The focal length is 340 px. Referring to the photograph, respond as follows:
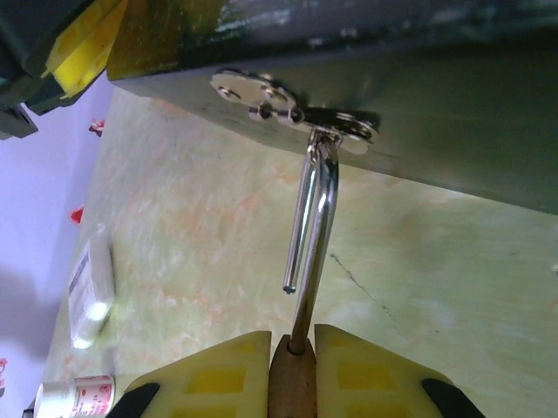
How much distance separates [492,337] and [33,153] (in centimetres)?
70.4

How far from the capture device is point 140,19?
0.340 ft

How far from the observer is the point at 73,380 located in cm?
27.0

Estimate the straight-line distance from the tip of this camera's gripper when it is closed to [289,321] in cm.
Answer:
5.8

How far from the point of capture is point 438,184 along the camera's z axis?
10.6 centimetres

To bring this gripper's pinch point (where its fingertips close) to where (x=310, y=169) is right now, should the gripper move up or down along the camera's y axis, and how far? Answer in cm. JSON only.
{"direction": "up", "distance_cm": 4.5}

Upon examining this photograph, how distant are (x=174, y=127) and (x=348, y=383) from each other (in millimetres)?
292

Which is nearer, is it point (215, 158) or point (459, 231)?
point (459, 231)

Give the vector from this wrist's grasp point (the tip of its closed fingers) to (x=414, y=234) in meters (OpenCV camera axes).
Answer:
(0.044, -0.028, 0.022)

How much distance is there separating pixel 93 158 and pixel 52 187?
0.295 feet

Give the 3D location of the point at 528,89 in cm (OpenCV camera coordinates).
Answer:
(2.7, -1.3, 3.7)

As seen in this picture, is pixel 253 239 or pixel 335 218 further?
pixel 253 239

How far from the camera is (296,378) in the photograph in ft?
0.24

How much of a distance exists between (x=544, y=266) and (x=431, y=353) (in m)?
0.04

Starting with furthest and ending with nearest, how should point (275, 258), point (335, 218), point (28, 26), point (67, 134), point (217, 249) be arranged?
point (67, 134) > point (217, 249) > point (275, 258) > point (335, 218) > point (28, 26)

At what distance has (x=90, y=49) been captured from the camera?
14.2cm

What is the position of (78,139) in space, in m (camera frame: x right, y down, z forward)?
(-0.380, -0.131, 0.629)

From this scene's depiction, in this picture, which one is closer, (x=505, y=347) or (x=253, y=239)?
(x=505, y=347)

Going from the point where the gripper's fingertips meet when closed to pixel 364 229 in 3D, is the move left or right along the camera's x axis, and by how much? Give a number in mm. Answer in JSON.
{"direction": "right", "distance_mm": 30}

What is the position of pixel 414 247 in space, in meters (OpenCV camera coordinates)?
(0.045, 0.013, 0.114)

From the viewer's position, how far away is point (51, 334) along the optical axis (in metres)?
0.57

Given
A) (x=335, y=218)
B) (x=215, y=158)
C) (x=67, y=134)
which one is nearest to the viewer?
(x=335, y=218)

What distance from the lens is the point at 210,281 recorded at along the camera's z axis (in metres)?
0.21

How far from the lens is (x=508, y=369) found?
0.286 ft

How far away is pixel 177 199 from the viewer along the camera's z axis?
27.2 centimetres

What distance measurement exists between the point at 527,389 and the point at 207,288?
0.16 meters

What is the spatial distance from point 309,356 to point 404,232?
0.200 ft
